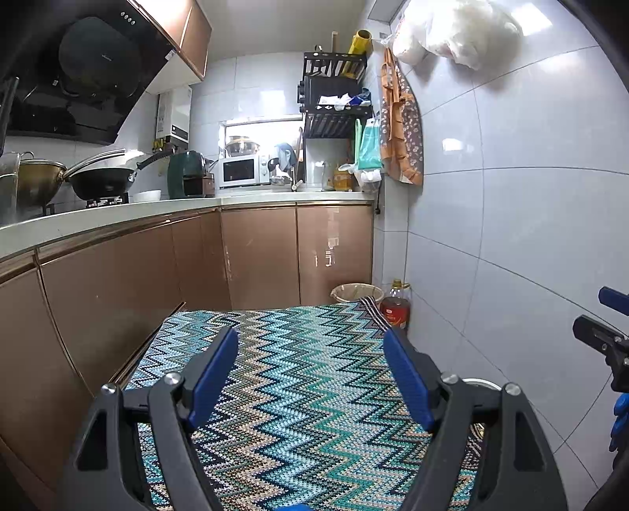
The range from the camera to the point at [448, 166] is 79.2 centimetres.
The camera's distance to the zigzag-patterned cloth near [298, 392] comes out to 36.9 centimetres.
The camera is separated from the point at [396, 343] by 9.9 centimetres.
Measured point to point, the zigzag-patterned cloth near [298, 392] and the point at [448, 166] are 93.5 centimetres apart.
The distance from the camera to the point at [408, 238] is 124.4 centimetres.
